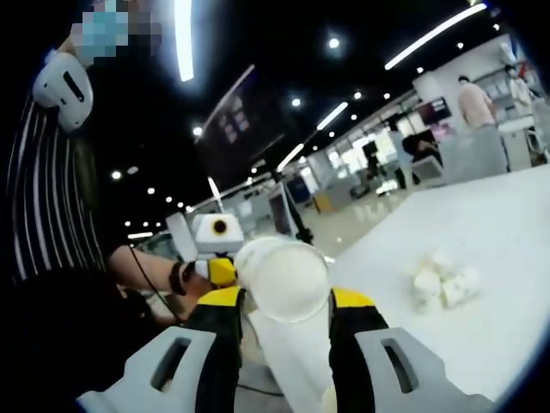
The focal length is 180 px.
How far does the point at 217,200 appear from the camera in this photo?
5.580 m

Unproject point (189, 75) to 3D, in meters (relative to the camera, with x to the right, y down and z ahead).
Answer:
(-0.932, -1.320, 1.249)

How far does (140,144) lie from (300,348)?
3688mm

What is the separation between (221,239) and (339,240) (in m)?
3.365

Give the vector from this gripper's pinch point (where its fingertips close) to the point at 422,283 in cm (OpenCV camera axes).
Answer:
(25.2, 8.5, 12.6)

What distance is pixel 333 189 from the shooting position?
5.160 meters

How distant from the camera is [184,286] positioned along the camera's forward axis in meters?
0.294

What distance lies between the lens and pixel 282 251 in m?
0.119

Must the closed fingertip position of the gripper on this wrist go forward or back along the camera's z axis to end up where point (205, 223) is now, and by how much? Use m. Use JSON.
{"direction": "forward", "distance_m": 0.146}

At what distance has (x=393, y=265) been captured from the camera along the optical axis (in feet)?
1.593

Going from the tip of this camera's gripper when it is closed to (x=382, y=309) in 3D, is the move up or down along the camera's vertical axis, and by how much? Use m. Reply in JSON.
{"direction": "down", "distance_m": 0.182}

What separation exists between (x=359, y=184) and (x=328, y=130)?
186.9cm

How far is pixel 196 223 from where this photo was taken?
279mm

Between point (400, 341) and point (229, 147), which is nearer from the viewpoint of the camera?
point (400, 341)

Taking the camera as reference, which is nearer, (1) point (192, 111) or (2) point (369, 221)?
(1) point (192, 111)

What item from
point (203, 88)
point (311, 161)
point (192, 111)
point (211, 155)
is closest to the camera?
point (211, 155)

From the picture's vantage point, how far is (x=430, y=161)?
1369 mm

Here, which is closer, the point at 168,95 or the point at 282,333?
the point at 282,333

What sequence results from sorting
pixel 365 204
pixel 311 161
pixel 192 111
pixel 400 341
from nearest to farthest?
pixel 400 341
pixel 192 111
pixel 365 204
pixel 311 161

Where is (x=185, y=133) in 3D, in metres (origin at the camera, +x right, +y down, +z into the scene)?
(-1.851, -1.416, 2.839)

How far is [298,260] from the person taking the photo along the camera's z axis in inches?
4.69

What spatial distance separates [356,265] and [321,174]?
4.928 meters

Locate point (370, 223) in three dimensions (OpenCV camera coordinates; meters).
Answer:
(1.736, 0.274, 3.379)

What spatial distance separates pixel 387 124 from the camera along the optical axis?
4.371 meters

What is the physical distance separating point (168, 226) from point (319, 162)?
5.271 metres

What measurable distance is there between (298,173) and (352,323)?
5.458 metres

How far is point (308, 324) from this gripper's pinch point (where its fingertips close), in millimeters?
399
